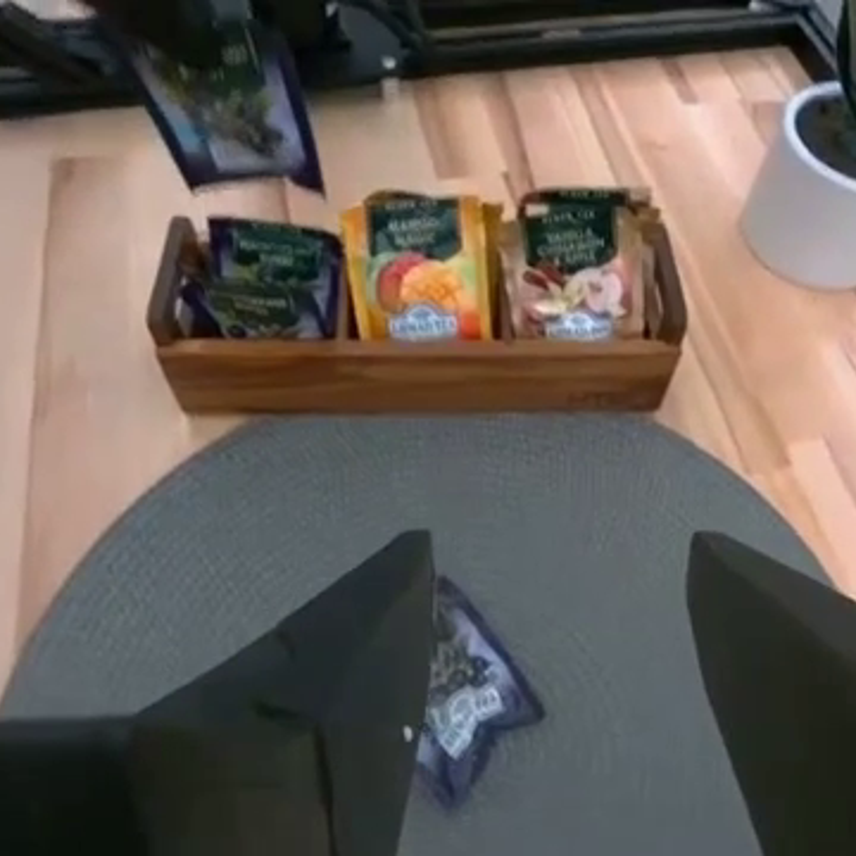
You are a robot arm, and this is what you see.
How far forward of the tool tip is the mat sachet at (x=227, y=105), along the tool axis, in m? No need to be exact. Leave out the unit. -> 0.20
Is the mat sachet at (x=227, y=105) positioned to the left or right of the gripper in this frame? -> left
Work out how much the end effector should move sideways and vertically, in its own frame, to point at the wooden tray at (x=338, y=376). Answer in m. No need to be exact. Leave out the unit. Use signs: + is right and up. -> -0.09, -0.05
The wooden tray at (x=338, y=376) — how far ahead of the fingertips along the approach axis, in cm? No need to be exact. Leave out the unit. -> 26
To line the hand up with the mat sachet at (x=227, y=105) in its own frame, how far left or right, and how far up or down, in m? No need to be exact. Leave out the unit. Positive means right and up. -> -0.11, 0.07
